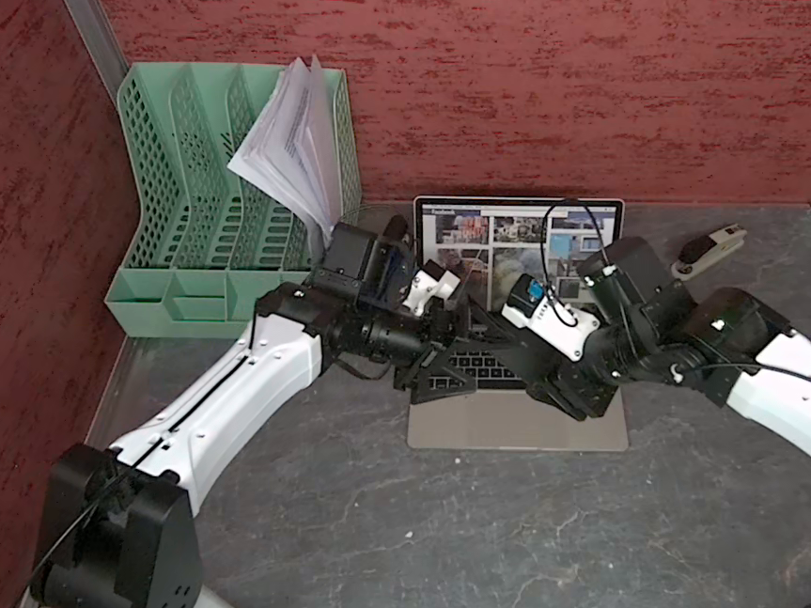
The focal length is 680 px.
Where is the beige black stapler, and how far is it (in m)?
(696, 252), 1.110 m
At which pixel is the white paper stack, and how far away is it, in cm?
(294, 148), 89.3 cm
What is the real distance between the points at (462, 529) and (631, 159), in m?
0.687
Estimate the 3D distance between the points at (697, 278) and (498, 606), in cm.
60.8
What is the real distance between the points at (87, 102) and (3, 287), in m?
0.319
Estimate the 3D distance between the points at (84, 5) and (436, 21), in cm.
49.0
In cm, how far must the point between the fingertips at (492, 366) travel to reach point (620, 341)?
19.1
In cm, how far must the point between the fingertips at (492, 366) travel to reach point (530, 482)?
23.5
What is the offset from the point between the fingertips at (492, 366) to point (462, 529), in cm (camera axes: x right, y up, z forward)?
-3.5, -22.3, 10.4
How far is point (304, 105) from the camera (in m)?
0.945
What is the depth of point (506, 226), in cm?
98.9
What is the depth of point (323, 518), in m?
0.877
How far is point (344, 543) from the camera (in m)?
0.856
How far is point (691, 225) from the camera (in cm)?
119.2
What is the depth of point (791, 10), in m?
0.976
